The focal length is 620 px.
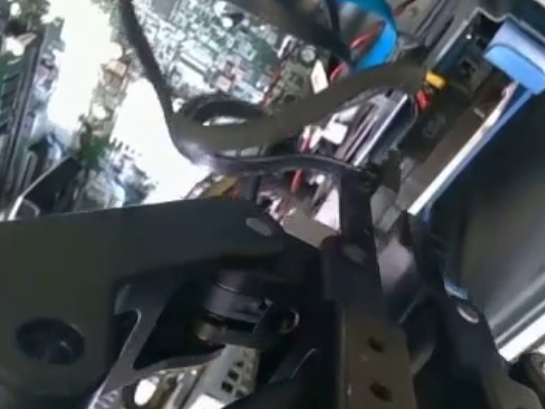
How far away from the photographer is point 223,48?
0.315m

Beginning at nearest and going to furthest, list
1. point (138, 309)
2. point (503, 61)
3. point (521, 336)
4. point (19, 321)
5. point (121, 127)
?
point (19, 321)
point (138, 309)
point (503, 61)
point (521, 336)
point (121, 127)

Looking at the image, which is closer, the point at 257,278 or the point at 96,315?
the point at 96,315

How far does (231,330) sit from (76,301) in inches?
1.42

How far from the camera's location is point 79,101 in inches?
14.13

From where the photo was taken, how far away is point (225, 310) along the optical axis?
4.37 inches

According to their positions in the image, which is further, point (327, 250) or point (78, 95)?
point (78, 95)

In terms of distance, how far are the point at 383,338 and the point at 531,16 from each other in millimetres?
88

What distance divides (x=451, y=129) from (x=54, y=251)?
0.344 ft

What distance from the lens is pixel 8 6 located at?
340 millimetres

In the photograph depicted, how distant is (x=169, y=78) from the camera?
1.097 feet

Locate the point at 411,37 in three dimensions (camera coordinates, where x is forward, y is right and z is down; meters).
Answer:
(0.199, 0.045, -0.054)

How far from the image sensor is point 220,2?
0.302 m

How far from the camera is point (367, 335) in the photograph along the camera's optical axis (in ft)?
0.300

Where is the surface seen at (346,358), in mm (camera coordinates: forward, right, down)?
(85, 10, 22)

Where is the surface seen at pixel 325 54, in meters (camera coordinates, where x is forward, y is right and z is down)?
(0.297, 0.026, -0.071)

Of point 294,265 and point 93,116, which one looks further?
point 93,116

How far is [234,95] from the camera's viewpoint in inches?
12.84

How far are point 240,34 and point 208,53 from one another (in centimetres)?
2.1

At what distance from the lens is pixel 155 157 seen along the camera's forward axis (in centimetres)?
36.0

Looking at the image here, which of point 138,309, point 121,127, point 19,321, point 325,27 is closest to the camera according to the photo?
point 19,321

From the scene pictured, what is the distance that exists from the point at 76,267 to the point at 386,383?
0.046 meters

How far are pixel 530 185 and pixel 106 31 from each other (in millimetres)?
224
